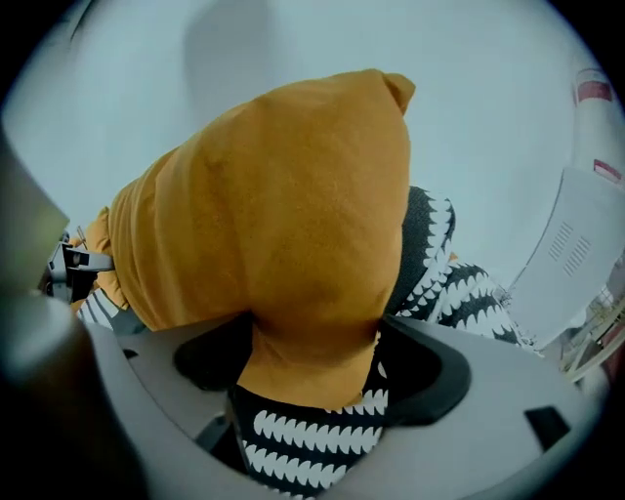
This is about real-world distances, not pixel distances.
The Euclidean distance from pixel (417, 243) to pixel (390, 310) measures 11 centimetres.
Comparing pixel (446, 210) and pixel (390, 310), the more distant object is pixel (390, 310).
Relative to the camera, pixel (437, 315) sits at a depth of 17 centimetres.
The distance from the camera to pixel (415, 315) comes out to 20 centimetres.
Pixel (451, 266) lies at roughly 19 centimetres from the camera.
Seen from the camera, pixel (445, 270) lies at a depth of 19 centimetres.
